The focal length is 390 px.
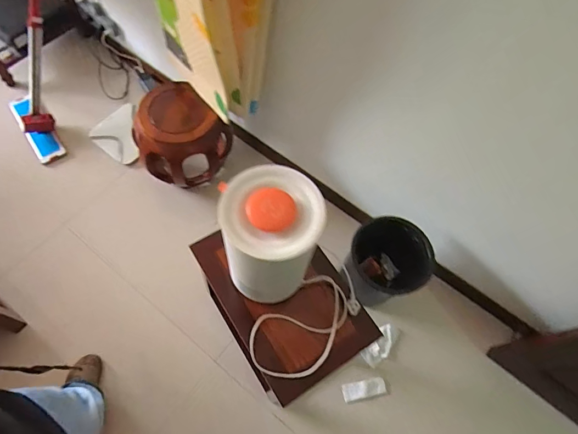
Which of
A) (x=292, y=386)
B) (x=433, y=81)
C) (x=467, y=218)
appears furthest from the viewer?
(x=467, y=218)

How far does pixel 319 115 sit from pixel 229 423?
111.2 centimetres

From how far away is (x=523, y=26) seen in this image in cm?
116.8

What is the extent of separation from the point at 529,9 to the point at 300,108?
0.720 meters

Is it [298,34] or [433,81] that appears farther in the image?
[433,81]

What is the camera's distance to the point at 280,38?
46.89 inches

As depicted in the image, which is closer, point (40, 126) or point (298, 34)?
point (298, 34)

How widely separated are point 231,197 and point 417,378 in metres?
0.934

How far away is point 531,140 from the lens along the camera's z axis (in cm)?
134.7

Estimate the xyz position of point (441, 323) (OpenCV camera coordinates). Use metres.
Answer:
(0.506, 0.355, 1.344)

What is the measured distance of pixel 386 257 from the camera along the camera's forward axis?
1380 millimetres

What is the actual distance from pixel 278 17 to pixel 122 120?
2.565 ft

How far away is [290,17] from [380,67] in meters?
0.361

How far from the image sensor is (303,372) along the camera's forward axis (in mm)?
906

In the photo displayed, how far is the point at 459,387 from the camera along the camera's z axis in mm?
1241

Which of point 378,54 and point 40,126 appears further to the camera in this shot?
point 40,126

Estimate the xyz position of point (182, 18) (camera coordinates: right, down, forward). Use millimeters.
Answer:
(-306, -567, 1089)

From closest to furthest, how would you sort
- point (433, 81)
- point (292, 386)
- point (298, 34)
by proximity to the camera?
point (292, 386), point (298, 34), point (433, 81)

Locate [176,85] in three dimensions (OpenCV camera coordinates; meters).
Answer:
(-0.391, -0.456, 1.316)

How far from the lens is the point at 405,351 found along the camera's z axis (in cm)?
132.3

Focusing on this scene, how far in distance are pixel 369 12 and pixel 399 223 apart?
64.9cm

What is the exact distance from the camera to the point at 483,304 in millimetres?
1454

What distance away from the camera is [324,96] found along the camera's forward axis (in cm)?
140.6
